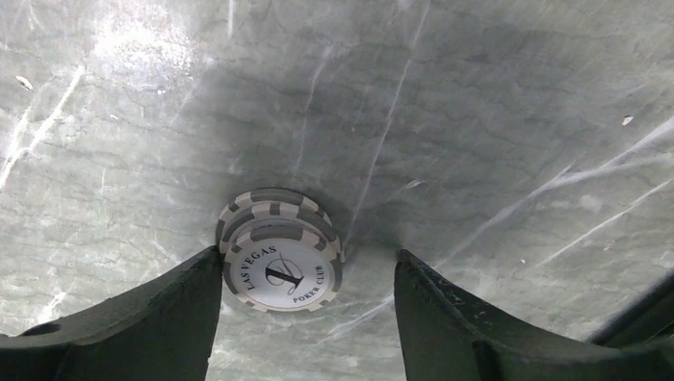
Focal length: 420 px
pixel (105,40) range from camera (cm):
10.6
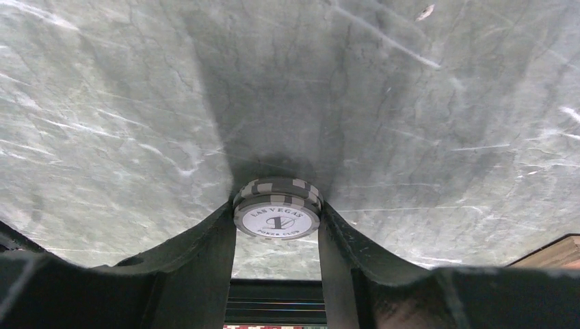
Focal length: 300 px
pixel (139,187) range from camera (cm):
13.8
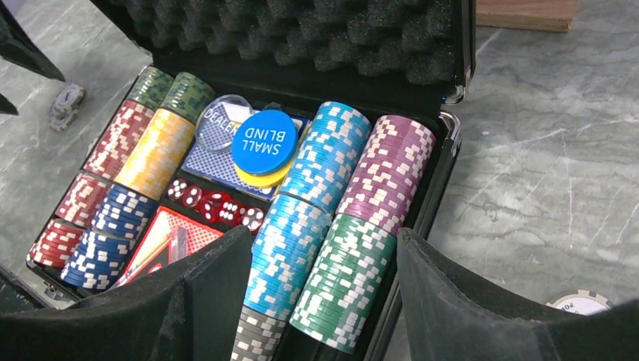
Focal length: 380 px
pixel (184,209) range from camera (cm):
28.8
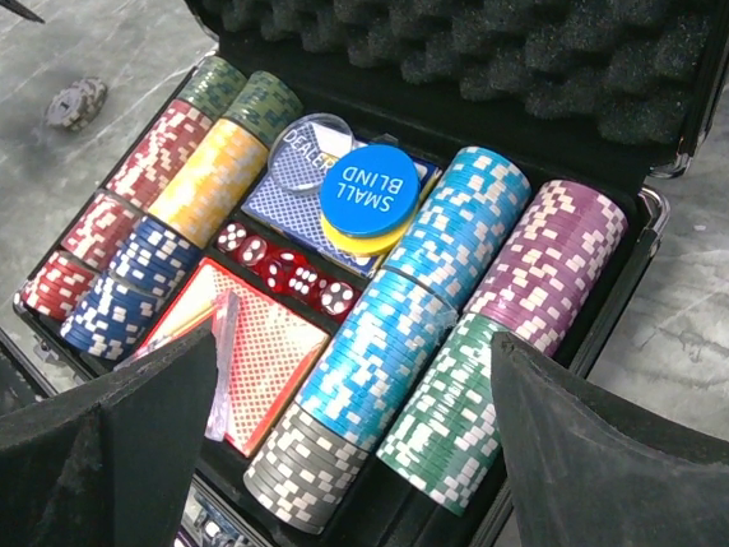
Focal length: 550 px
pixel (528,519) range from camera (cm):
10.9
